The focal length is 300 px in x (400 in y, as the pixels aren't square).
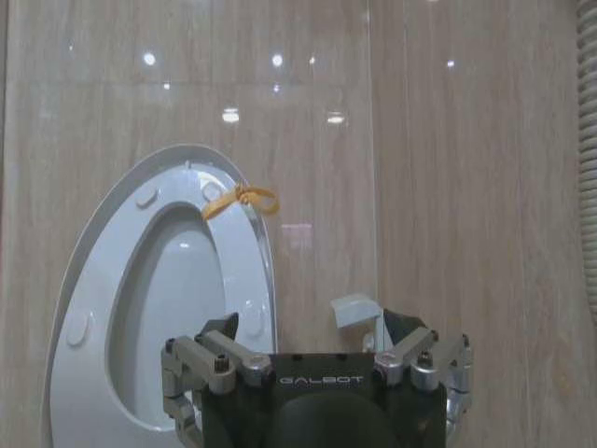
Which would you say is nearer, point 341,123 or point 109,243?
point 109,243

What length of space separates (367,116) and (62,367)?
0.89m

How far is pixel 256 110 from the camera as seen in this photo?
3.089 feet

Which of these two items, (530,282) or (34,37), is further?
(34,37)

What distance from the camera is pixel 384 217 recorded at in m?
0.85

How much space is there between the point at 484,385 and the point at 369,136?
2.156 ft

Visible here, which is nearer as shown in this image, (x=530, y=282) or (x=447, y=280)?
(x=530, y=282)

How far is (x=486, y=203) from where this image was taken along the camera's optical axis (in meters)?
0.43

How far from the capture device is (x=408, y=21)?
694 mm

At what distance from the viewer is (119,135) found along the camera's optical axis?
2.956 ft

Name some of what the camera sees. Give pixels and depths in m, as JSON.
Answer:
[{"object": "raised lid", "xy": [177, 316], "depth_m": 0.586}]

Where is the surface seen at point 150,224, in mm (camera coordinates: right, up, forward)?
(-305, 4, 607)

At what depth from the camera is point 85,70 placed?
0.91 m

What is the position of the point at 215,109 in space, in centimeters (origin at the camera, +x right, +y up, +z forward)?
(-26.7, 27.4, 93.1)

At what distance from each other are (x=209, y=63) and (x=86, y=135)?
40.2 centimetres

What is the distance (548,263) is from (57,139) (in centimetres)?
116.6

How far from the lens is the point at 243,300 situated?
536 millimetres

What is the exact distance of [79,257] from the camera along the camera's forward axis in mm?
584
